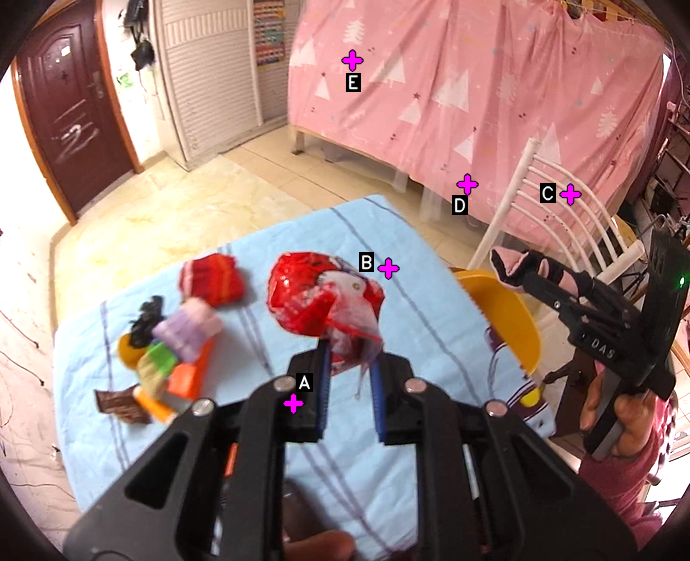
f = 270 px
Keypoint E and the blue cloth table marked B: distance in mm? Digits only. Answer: 1417
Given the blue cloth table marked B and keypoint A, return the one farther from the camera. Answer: blue cloth table marked B
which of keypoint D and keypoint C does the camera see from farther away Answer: keypoint D
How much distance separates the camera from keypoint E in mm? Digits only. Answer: 1124
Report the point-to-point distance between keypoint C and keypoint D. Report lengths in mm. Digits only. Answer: 789
